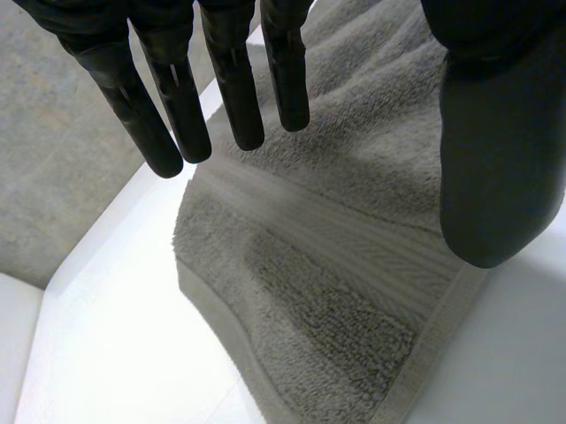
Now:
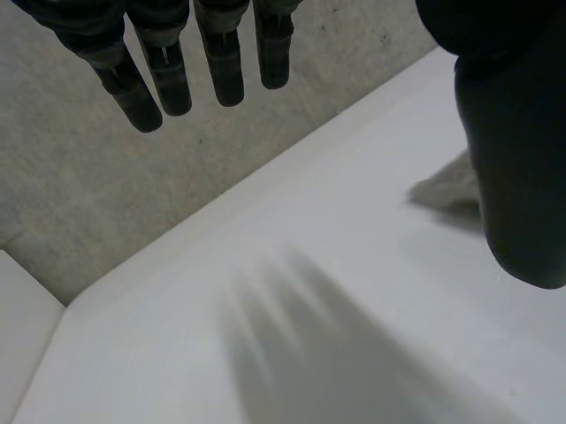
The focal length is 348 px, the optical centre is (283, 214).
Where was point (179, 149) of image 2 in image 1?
[102, 106]
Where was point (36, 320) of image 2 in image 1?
[16, 307]
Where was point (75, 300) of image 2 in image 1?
[50, 281]
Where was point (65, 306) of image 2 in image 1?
[43, 289]
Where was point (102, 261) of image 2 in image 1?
[63, 239]
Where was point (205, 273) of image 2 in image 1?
[154, 217]
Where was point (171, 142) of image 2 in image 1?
[89, 101]
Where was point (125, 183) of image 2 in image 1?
[57, 155]
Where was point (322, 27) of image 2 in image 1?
out of view
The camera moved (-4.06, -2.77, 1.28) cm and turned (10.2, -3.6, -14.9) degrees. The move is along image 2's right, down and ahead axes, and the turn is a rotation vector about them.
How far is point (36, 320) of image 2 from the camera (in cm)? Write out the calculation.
In image 1: (16, 307)
Lens distortion: small
Without the rotation = (16, 307) rotated by (-10.2, 3.6, 14.9) degrees = (15, 299)
Shift in x = 15 − 36 = -21 px
Pixels from centre = 15 − 283 = -268 px
Depth = (focal length × move right − pixels from centre × move ahead) ÷ shift = (348 × (-4.06) − (-268) × 1.28) ÷ (-21) = (-1412.88 − (-343.04)) ÷ (-21) = -1069.84 ÷ (-21) = 50.9 cm
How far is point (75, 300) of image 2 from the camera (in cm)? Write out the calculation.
In image 1: (50, 281)
Lens distortion: small
Without the rotation = (50, 281) rotated by (-10.2, 3.6, 14.9) degrees = (56, 283)
Shift in x = 56 − 75 = -19 px
Pixels from centre = 56 − 283 = -227 px
Depth = (focal length × move right − pixels from centre × move ahead) ÷ shift = (348 × (-4.06) − (-227) × 1.28) ÷ (-19) = (-1412.88 − (-290.56)) ÷ (-19) = -1122.32 ÷ (-19) = 59.1 cm
